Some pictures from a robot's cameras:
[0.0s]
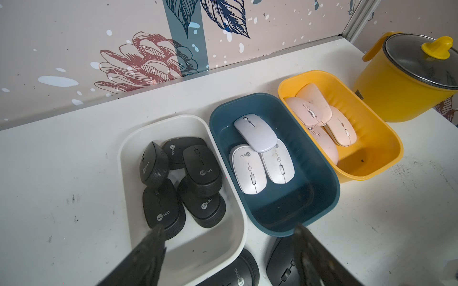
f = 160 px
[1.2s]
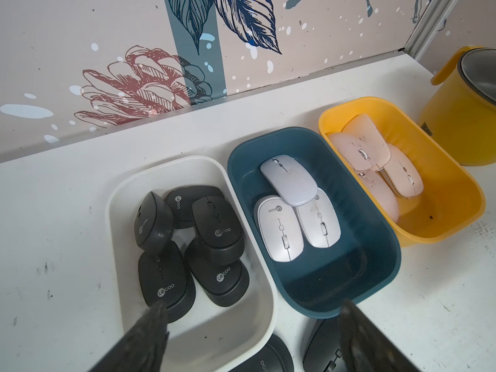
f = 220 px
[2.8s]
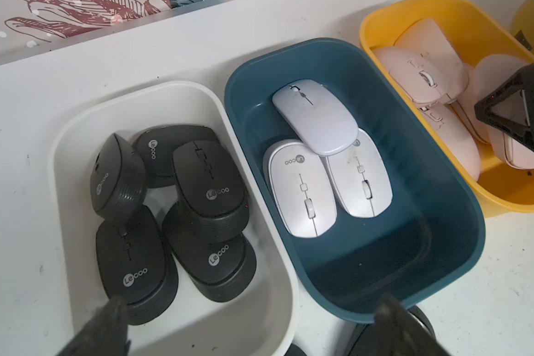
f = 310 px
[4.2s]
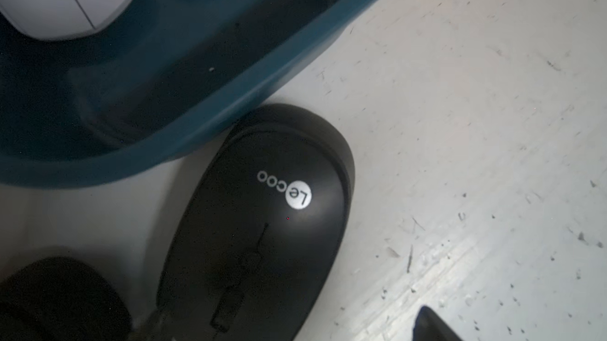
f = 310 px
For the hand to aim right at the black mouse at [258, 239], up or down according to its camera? Up
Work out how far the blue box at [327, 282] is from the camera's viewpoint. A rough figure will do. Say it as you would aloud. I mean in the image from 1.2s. Thirty centimetres
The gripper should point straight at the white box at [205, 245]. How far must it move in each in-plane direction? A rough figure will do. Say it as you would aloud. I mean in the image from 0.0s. Four centimetres left and eighteen centimetres down
